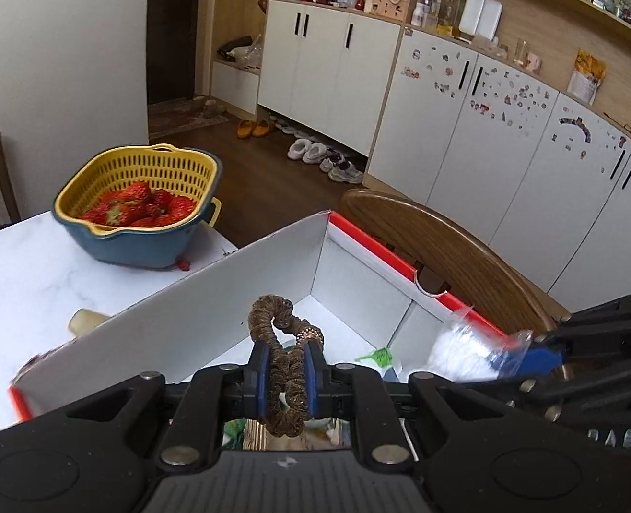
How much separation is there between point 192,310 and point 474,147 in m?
1.679

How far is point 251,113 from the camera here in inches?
100.04

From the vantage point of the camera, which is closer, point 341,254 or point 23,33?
point 341,254

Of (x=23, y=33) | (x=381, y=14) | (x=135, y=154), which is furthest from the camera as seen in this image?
(x=381, y=14)

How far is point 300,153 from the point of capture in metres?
2.209

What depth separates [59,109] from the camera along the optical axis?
0.832 metres

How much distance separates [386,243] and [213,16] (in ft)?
8.986

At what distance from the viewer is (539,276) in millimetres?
1569

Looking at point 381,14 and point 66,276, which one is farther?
point 381,14

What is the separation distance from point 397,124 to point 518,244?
88.6 centimetres

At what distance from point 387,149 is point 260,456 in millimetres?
2009

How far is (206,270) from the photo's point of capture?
23.5 centimetres

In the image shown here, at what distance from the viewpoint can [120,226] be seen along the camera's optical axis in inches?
12.72

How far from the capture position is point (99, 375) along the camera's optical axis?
197 mm

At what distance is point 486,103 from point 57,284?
5.651 feet

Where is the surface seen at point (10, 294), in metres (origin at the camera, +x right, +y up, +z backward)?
(-0.338, -0.041, -0.292)

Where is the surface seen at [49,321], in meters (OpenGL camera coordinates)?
(-0.267, -0.065, -0.285)

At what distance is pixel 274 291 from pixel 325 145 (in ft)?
6.702

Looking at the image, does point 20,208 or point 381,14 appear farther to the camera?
point 381,14

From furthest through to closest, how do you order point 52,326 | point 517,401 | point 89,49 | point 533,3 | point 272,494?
point 533,3 → point 89,49 → point 52,326 → point 517,401 → point 272,494

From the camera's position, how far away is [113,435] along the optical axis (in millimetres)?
58

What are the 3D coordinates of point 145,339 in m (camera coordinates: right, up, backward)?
(-0.114, -0.056, -0.218)

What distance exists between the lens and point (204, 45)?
250.7cm
